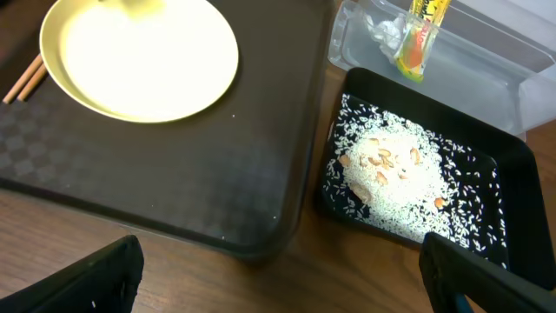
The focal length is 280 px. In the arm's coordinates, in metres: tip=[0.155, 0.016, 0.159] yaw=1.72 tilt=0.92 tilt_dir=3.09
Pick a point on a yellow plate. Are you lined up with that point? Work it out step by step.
Yellow plate: pixel (142, 56)
Spot straight below the gripper: (224, 280)
Offset right in the picture ~ -0.112 m
Offset up in the picture ~ 0.222 m
Picture right, in the arm's axes = (cos(yaw), sin(yaw)) = (cos(1.72), sin(1.72)) = (-0.149, 0.989)
Picture up, in the arm's axes = (-sin(yaw), cos(yaw)) = (-0.989, -0.149)
Move = offset right * picture right + offset up * picture up = -0.112 * (-0.149, 0.989) + 0.222 * (-0.989, -0.149) = (-0.203, -0.144) m
New position = tip + move = (0.155, 0.016) + (-0.203, -0.144) = (-0.048, -0.128) m
Distance to move = sqrt((-0.203)**2 + (-0.144)**2) = 0.249 m
Lined up (within 0.02 m)? 0.249 >= 0.02, so no
